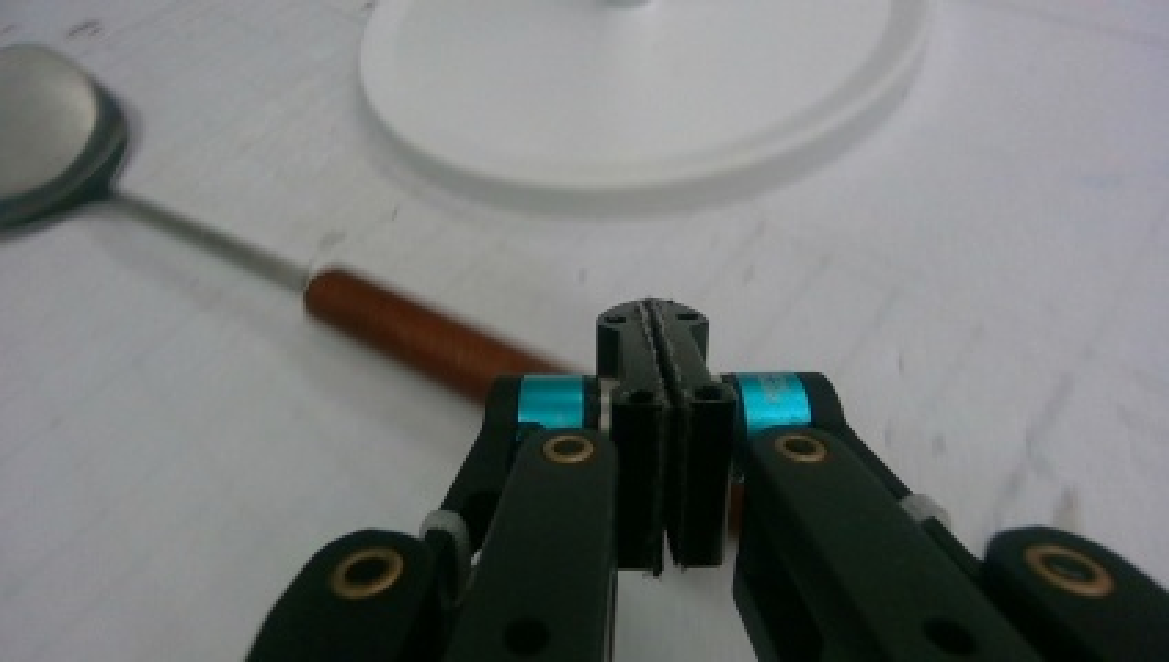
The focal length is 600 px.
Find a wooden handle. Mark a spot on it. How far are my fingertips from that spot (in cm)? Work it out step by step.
Where the fingertips would meet: pixel (631, 365), depth ≈ 11.2 cm
Wooden handle: pixel (453, 351), depth ≈ 14.6 cm
Ahead = object depth - fingertip depth = 14.6 - 11.2 = 3.4 cm
Right of the fingertips ≈ -4.1 cm
Down from the fingertips ≈ -0.1 cm
Straight-line distance = √(ahead² + right² + down²) = √(3.4² + (-4.1)² + (-0.1)²) = 5.3 cm
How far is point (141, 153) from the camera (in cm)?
23.2
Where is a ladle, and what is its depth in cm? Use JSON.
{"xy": [62, 119], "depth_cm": 23.9}
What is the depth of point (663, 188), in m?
0.170
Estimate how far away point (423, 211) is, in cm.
19.1
